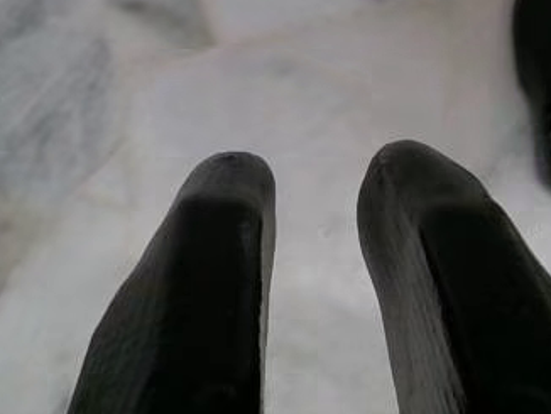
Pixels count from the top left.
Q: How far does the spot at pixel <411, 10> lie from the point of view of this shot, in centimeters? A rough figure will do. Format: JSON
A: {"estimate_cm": 58}
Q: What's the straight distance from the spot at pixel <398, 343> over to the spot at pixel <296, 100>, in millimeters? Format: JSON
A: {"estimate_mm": 535}
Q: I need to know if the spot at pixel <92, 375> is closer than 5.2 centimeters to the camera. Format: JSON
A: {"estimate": false}
